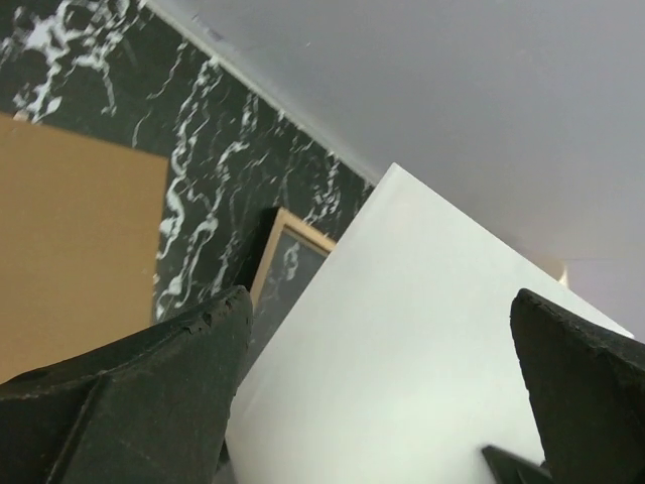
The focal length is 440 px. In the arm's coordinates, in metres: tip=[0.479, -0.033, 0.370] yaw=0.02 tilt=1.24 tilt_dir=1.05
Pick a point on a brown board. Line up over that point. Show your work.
Brown board: at (63, 189)
Where the gripper would land: (22, 283)
Gap right in the picture ≈ 0.023 m
Gap up in the picture ≈ 0.081 m
Picture right, in the arm's axes = (cos(yaw), sin(yaw)) = (cos(0.02), sin(0.02)) = (1.000, 0.020)
Picture up, in the arm's axes = (-sin(yaw), cos(yaw)) = (-0.020, 1.000)
Move = gap right × picture right + gap up × picture up = 0.023 × (1.000, 0.020) + 0.081 × (-0.020, 1.000) = (0.021, 0.081) m
Target = tip + move = (0.479, -0.033) + (0.021, 0.081) = (0.500, 0.048) m
Length of the move = √(0.021² + 0.081²) = 0.084 m
Lined up already (within 0.02 m)? 0.084 ≥ 0.02, so no
